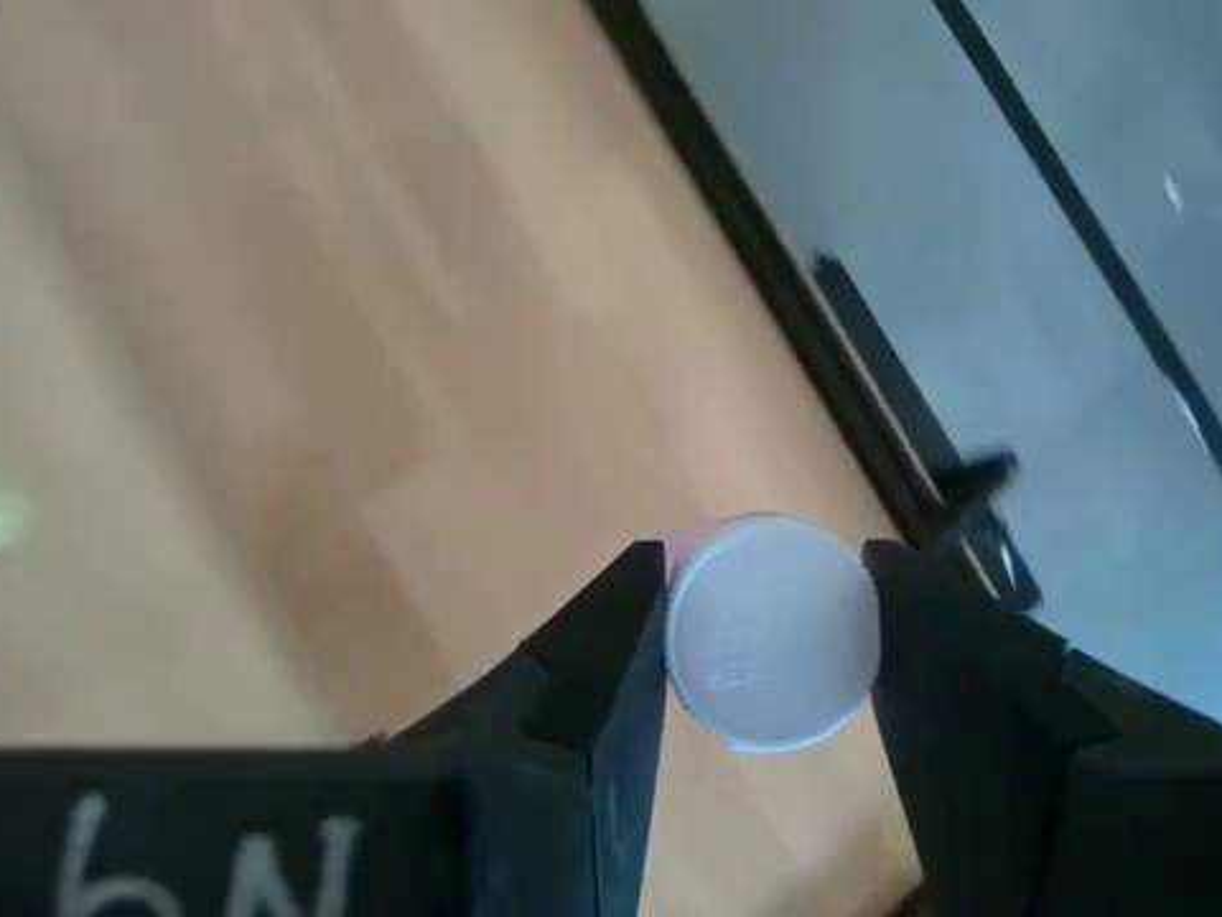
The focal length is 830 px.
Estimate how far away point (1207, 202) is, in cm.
192.8
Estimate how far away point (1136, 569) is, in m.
1.633
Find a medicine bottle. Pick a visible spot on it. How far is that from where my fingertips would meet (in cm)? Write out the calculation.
Where the fingertips would meet: pixel (749, 596), depth ~ 10.9 cm
Medicine bottle: pixel (775, 632), depth ~ 9.5 cm
Forward = object depth - fingertip depth = 9.5 - 10.9 = -1.4 cm
Right of the fingertips ~ 0.2 cm
Down from the fingertips ~ 0.2 cm
Straight-line distance = sqrt(forward**2 + right**2 + down**2) = sqrt((-1.4)**2 + 0.2**2 + 0.2**2) = 1.4 cm
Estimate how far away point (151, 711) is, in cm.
34.1
